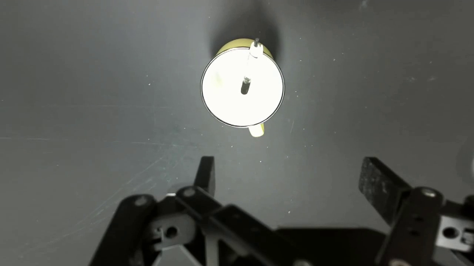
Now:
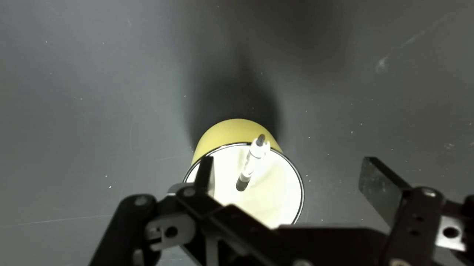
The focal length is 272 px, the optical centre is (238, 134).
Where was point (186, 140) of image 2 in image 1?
[207, 52]
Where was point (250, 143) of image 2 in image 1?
[250, 46]
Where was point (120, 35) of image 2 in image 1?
out of view
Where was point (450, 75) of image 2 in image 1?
[420, 18]
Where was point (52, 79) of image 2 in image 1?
out of view
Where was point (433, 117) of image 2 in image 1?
[402, 53]
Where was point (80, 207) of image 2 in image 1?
[127, 96]
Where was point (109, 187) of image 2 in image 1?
[149, 83]
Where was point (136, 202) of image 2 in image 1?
on the gripper
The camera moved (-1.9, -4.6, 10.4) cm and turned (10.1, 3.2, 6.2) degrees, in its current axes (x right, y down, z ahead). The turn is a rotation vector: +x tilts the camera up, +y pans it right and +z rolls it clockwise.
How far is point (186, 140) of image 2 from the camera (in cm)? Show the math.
Match in image 1: (207, 52)
Lens distortion: small
Without the rotation = (207, 52) rotated by (-10.1, -3.2, -6.2) degrees = (187, 106)
Parallax in y = 106 - 140 = -34 px
Pixels from centre = 106 - 134 = -28 px
Depth = (focal length * move down - pixels from centre * move ahead) / parallax = (272 * (-4.6) - (-28) * 10.4) / (-34) = (-1251.2 - (-291.2)) / (-34) = -960 / (-34) = 28.2 cm
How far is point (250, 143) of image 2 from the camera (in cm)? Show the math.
Match in image 1: (250, 46)
Lens distortion: small
Without the rotation = (250, 46) rotated by (-10.1, -3.2, -6.2) degrees = (228, 97)
Parallax in y = 97 - 143 = -46 px
Pixels from centre = 97 - 134 = -37 px
Depth = (focal length * move down - pixels from centre * move ahead) / parallax = (272 * (-4.6) - (-37) * 10.4) / (-46) = (-1251.2 - (-384.8)) / (-46) = -866.4 / (-46) = 18.8 cm
